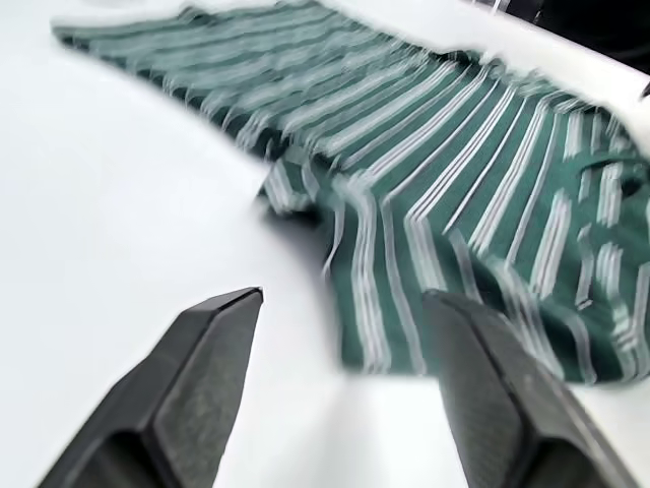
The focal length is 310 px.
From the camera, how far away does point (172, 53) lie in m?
0.270

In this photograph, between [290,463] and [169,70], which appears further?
[169,70]

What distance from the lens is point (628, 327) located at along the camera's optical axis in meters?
0.166

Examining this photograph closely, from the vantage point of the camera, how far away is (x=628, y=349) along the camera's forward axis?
0.158 meters

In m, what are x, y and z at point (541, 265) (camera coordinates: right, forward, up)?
(0.128, 0.187, 0.000)

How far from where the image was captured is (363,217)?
176mm

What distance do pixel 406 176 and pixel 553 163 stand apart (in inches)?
6.16

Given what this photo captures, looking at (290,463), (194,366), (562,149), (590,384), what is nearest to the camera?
(194,366)

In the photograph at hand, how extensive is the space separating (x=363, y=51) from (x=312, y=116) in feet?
0.612

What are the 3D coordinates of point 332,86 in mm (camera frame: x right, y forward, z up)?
(1, 290, 169)

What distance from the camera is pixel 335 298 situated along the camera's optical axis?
154 mm

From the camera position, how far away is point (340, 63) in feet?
1.086

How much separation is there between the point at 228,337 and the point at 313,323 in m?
0.070

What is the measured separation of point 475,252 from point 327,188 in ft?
0.311

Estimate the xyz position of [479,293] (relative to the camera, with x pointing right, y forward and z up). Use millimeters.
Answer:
(80, 166, -15)

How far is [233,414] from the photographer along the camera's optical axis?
0.080 metres

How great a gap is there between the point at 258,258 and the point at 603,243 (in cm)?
23.0

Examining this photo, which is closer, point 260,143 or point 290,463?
point 290,463

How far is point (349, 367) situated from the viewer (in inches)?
5.32

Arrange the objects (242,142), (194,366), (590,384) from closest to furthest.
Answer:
(194,366) < (590,384) < (242,142)

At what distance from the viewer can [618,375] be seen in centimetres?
15.3

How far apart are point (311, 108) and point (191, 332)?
9.45 inches

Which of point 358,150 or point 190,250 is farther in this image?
point 358,150
